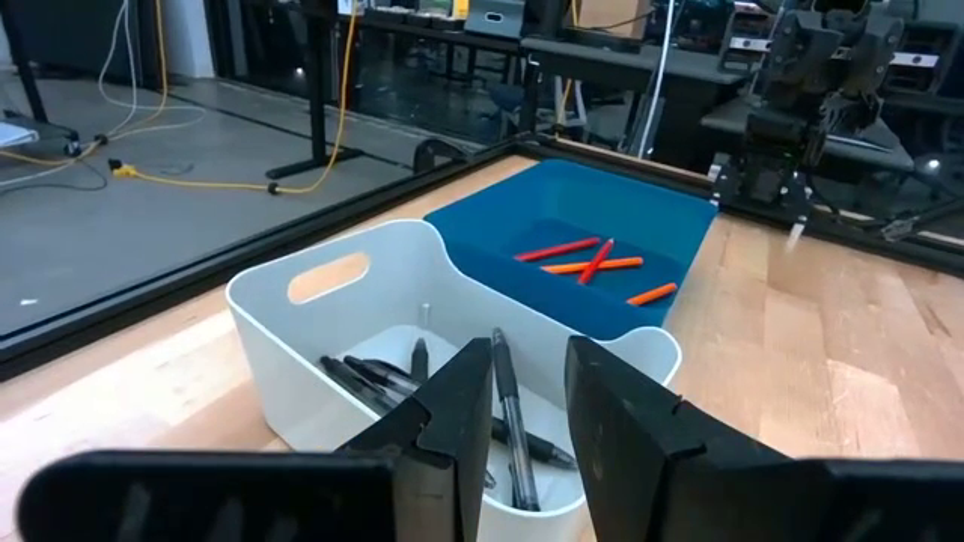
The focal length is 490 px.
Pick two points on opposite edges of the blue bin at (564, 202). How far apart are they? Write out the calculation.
Actual span ≈ 20.8 cm
Edge pixels: (484, 190), (681, 284)
Span in the image = √((681 − 484)² + (284 − 190)²) = 218 px
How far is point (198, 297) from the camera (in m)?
0.359
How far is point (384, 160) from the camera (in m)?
3.306
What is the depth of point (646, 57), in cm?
105.2
